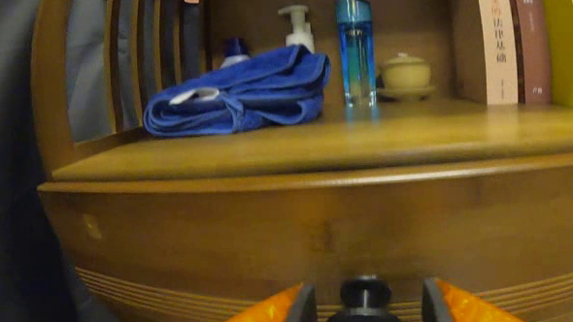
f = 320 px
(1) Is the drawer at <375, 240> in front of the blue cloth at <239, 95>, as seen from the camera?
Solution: yes
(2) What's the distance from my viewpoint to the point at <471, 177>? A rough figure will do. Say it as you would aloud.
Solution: fourteen centimetres
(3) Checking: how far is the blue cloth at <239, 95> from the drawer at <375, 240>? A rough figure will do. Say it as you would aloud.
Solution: twenty centimetres
